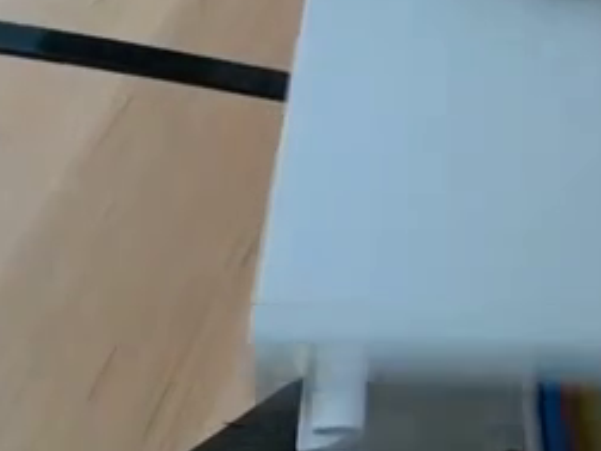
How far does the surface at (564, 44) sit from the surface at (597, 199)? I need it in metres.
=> 0.025
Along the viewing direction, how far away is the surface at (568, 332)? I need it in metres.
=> 0.080
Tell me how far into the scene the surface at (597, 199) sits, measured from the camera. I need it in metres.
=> 0.087
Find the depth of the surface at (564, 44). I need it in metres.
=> 0.100
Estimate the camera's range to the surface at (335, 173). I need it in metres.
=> 0.096
